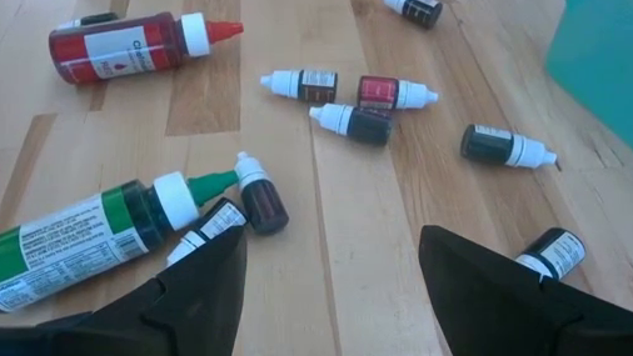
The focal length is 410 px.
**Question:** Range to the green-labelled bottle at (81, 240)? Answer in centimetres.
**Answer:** 17.2

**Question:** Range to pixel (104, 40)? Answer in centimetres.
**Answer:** 24.5

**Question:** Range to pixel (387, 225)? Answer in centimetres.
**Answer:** 21.5

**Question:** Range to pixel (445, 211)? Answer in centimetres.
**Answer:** 22.0

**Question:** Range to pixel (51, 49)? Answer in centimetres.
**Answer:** 24.1

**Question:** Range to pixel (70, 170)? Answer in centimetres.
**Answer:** 22.9

